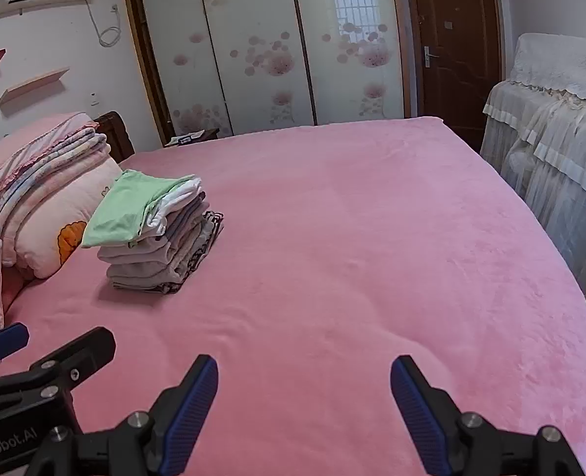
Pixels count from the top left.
* **depth at point (334, 104):** 213 cm.
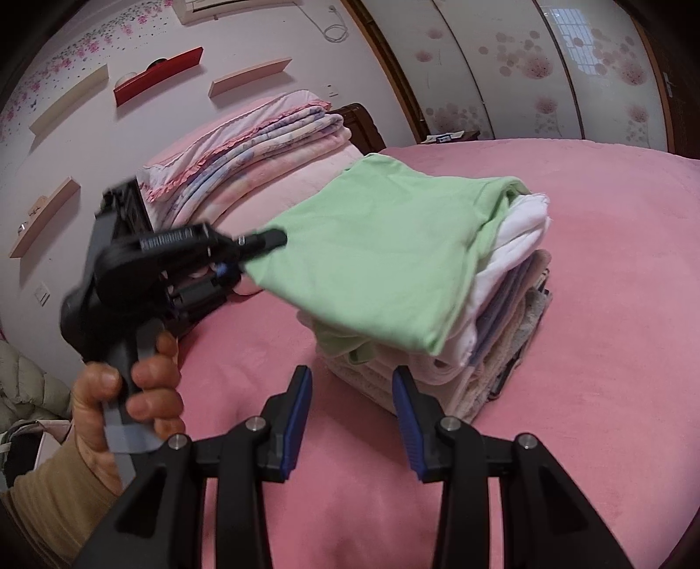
* **depth at point (298, 352):** 45 cm.
